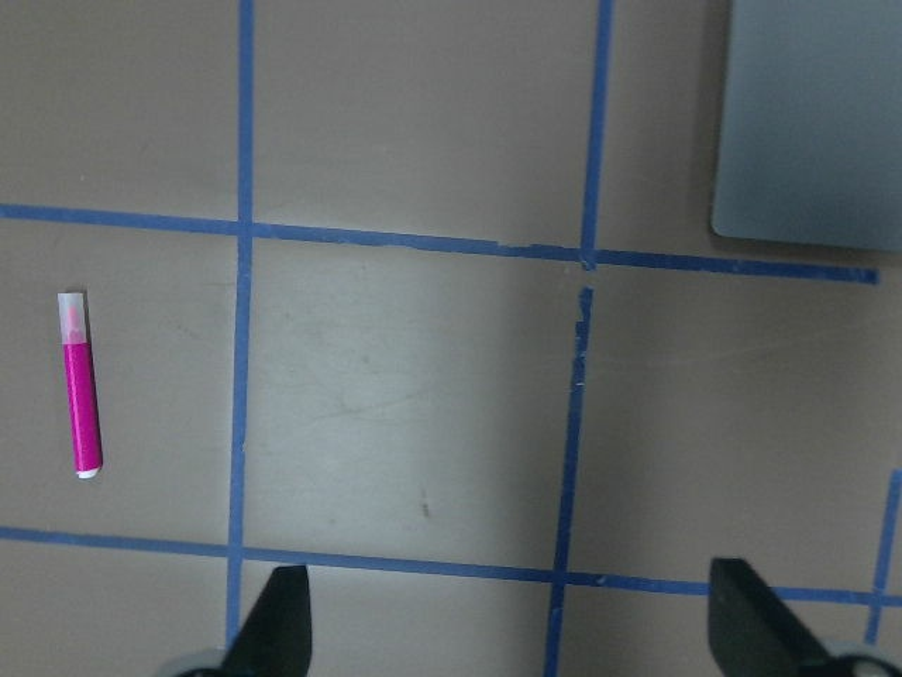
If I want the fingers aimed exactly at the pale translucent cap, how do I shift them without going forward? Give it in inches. Pointing the fingers straight at the pale translucent cap calls for a shift of 10.8in to the left and 1.4in up.
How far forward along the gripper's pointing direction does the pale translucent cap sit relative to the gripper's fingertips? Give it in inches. Projected onto the approach axis, the distance from the fingertips to the pale translucent cap comes to 11.5in.
